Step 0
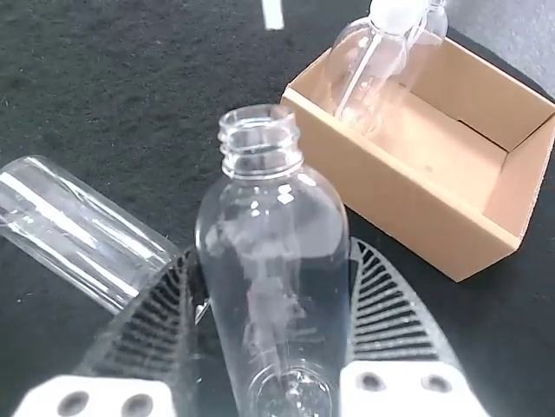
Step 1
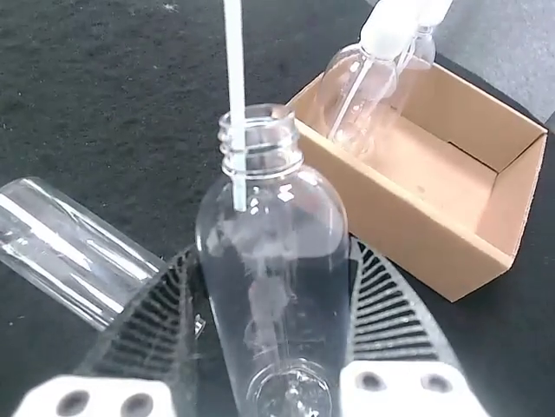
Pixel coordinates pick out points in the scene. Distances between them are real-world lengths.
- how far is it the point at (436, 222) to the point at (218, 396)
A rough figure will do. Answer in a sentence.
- The point at (218, 396) lies at a distance from the point at (436, 222) of about 0.15 m.
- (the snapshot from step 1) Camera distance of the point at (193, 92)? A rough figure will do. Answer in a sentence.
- Relative to the camera, the point at (193, 92) sits at a depth of 0.30 m.
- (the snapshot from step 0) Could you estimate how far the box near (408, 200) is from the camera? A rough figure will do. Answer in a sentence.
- The range from the camera to the box near (408, 200) is 0.23 m.
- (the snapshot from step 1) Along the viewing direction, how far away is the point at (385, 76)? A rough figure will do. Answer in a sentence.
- Measured from the camera, the point at (385, 76) is 0.21 m away.
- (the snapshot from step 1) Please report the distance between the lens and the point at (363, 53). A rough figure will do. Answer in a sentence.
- Seen from the camera, the point at (363, 53) lies at a depth of 0.21 m.
